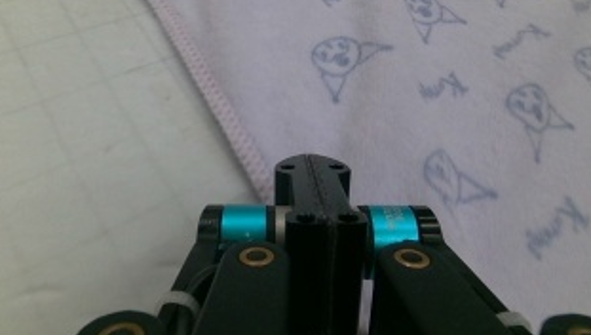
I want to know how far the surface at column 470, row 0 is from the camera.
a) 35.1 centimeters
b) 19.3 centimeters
b)
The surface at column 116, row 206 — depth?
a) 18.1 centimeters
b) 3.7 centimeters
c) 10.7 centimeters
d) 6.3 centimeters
c)
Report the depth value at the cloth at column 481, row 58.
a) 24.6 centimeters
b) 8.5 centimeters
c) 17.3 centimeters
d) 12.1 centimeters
c)
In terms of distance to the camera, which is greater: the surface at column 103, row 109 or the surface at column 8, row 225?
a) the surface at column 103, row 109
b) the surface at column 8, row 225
a)
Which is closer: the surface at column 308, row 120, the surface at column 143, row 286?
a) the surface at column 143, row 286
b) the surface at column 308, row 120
a)
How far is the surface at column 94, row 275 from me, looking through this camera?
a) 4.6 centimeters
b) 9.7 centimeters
b)
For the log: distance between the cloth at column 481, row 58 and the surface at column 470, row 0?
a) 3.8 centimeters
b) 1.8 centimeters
a)
